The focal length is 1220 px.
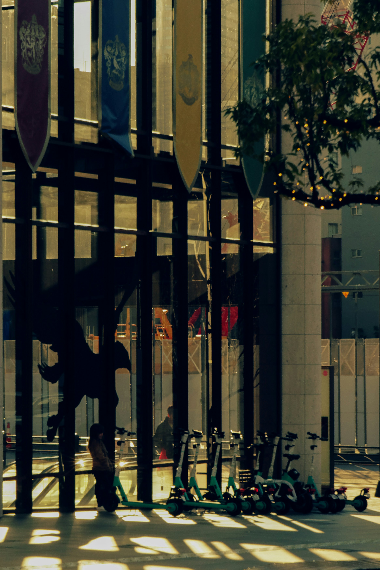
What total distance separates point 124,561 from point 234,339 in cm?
1019

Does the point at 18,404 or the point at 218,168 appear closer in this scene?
the point at 18,404

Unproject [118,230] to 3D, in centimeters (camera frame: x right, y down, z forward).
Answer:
(-118, -89, 2004)

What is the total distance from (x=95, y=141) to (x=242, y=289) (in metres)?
4.69

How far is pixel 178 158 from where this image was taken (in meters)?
21.0

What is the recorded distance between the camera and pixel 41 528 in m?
16.2

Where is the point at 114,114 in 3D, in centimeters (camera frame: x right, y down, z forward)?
(-121, -274, 1964)

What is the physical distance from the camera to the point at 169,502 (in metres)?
18.5

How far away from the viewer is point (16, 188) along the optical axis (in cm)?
1860

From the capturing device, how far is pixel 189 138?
21.2m

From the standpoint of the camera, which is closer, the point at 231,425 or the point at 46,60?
the point at 46,60

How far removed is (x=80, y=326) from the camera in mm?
19251

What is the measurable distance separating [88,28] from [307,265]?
21.6 ft

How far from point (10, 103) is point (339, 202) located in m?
10.6

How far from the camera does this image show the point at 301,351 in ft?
76.1

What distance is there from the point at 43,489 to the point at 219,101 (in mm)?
7862

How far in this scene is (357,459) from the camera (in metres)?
30.7

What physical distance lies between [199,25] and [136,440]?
7.37 meters

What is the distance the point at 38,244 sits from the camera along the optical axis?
1882cm

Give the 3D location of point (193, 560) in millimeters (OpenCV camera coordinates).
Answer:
(41, 2968, 13001)
